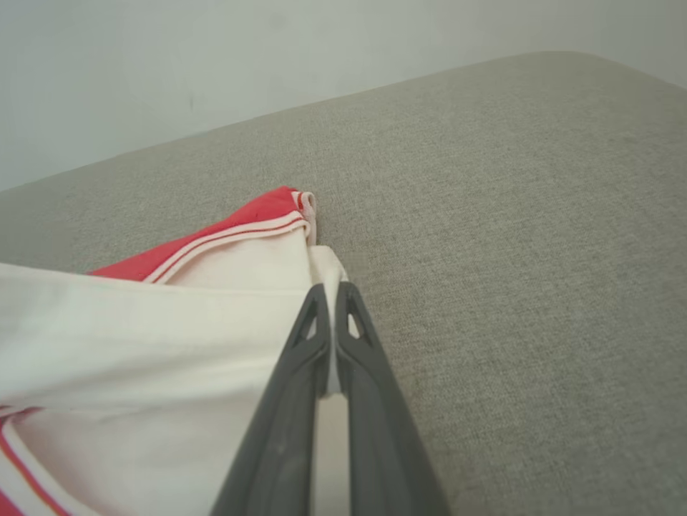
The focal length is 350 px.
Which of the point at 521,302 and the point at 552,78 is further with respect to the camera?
the point at 552,78

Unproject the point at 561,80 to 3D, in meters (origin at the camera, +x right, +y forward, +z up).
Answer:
(0.188, 0.303, 0.152)

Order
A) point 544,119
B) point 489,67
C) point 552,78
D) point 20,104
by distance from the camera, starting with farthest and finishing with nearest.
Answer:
point 20,104, point 489,67, point 552,78, point 544,119

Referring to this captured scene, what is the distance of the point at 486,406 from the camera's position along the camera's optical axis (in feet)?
0.381

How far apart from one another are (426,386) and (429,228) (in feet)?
0.277

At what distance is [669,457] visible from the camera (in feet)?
0.317

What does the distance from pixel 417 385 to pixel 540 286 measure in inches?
2.72

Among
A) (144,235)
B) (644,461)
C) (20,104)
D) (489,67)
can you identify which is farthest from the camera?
(20,104)

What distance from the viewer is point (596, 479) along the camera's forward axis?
0.317ft

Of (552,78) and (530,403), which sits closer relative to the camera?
(530,403)

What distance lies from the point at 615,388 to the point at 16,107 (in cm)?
73.5

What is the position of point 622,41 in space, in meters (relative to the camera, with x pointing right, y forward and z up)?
(0.435, 0.540, 0.338)

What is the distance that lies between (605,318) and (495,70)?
312mm

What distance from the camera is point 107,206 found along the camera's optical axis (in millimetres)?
263

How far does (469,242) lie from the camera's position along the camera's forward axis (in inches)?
6.65

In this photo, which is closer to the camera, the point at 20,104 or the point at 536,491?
the point at 536,491

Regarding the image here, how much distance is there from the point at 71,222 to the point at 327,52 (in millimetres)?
408

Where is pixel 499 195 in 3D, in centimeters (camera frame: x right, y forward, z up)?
(8.5, 19.1, 3.4)

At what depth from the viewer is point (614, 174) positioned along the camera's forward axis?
0.620 ft

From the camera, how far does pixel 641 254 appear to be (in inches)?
5.84

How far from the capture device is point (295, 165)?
0.832 feet

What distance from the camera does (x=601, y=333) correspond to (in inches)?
4.99

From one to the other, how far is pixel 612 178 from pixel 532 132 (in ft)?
0.221
